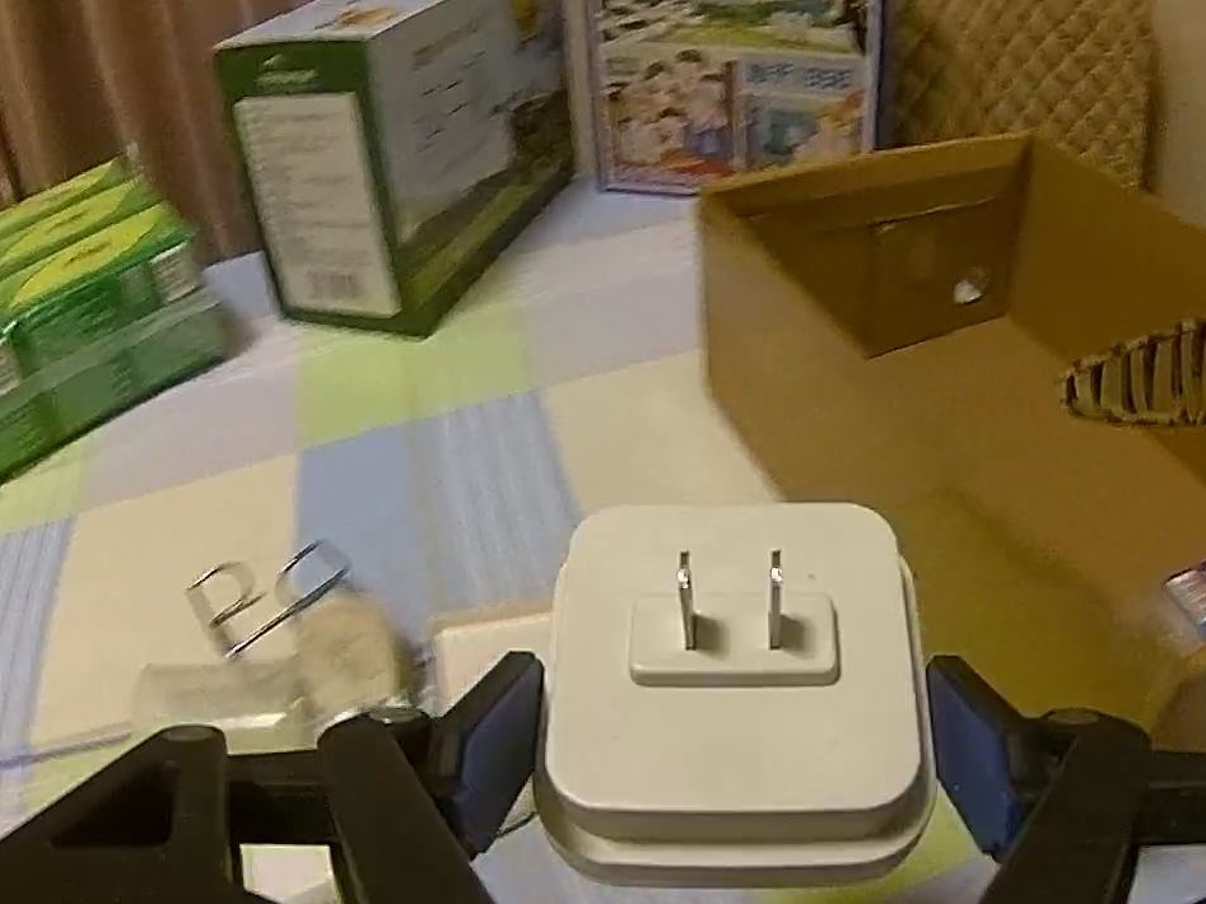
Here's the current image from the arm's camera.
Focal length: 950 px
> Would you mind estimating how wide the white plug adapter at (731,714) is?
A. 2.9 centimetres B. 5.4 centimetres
B.
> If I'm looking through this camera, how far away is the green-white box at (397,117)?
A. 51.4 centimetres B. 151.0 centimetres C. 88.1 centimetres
A.
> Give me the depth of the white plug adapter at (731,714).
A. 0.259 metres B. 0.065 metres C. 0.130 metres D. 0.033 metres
C.
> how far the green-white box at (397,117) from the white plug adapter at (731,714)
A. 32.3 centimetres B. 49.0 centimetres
B.
